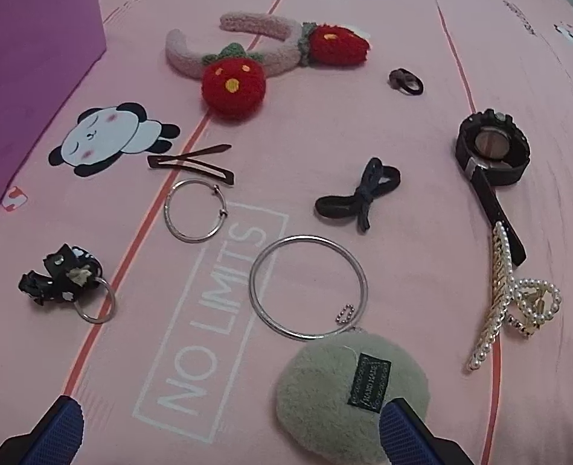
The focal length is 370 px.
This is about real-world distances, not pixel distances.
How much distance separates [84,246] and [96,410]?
116 mm

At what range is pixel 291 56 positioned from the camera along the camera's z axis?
34.2 cm

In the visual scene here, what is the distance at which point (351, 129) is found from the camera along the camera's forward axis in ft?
1.013

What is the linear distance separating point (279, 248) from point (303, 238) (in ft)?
0.057

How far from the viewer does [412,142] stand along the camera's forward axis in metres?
0.306

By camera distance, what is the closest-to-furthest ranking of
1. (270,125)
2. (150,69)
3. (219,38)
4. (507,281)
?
1. (507,281)
2. (270,125)
3. (150,69)
4. (219,38)

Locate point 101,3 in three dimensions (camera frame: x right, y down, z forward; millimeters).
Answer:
(-302, -432, 513)

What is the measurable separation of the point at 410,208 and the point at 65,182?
0.897 feet

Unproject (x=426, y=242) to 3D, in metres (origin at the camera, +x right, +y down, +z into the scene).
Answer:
(0.099, 0.004, 0.249)

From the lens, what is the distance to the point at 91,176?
0.887 ft

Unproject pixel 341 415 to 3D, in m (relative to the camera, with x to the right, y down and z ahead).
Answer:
(0.027, 0.080, 0.149)

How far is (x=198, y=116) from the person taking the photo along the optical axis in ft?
1.012

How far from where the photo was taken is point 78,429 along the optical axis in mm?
91

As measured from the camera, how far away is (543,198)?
0.287 m

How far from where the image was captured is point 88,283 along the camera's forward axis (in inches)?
7.76

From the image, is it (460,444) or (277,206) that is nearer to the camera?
(460,444)

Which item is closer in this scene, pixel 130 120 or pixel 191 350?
pixel 191 350

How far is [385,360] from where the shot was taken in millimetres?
162

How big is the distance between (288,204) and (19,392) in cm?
22.1

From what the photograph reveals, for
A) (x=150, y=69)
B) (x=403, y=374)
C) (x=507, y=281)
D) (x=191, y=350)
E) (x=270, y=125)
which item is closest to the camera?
(x=403, y=374)

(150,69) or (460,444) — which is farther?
(150,69)

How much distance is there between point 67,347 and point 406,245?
231mm

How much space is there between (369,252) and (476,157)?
0.160 meters
